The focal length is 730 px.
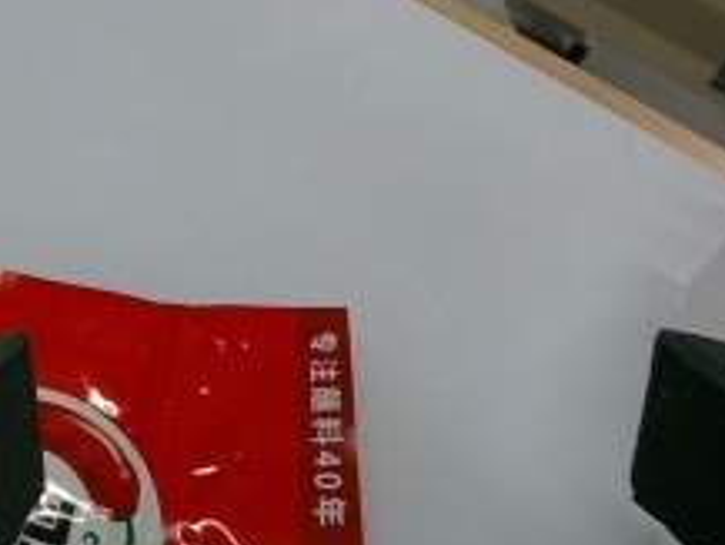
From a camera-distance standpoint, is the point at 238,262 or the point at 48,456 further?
the point at 238,262

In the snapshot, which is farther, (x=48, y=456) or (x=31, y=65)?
(x=31, y=65)

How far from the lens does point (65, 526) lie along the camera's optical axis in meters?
0.140

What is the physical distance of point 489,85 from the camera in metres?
0.374

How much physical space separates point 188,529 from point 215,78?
191 mm

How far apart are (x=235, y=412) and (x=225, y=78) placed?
0.163 m

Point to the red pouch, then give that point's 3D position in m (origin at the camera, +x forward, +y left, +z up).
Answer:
(118,469), at (0.153, 0.054, -0.044)

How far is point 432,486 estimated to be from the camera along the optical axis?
19.3cm

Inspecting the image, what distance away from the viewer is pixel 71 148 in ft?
0.742

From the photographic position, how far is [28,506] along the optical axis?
0.279ft

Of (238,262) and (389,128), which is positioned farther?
(389,128)

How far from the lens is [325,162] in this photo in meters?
0.275

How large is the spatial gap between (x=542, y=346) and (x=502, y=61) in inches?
7.88

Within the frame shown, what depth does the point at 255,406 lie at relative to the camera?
0.173m

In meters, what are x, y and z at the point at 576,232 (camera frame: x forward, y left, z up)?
(0.309, -0.086, 0.016)

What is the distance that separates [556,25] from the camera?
77.78 inches

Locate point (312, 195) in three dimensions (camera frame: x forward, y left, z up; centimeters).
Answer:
(25.8, 1.8, 2.7)

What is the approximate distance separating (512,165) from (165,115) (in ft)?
0.498
